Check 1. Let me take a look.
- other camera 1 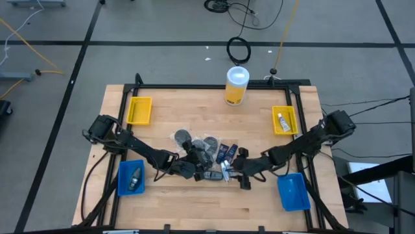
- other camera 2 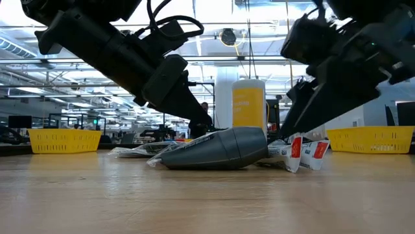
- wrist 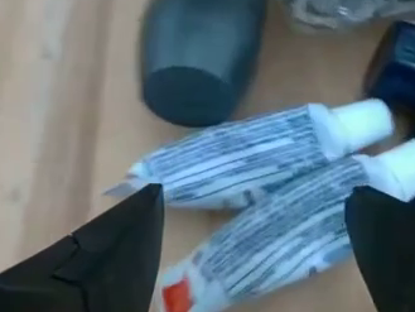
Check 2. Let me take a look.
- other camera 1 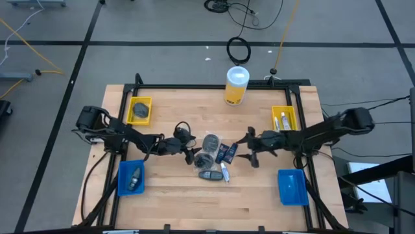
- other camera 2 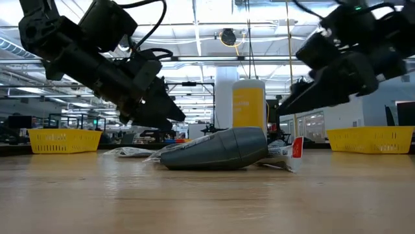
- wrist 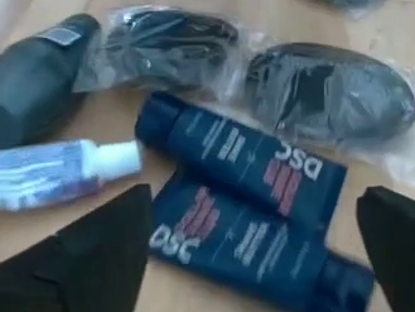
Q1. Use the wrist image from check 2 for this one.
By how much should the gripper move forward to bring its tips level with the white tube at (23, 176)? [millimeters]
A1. 71 mm

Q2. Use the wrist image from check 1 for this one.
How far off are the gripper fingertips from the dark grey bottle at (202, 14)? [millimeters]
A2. 63 mm

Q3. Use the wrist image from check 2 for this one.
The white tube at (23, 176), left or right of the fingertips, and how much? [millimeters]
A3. 97 mm left

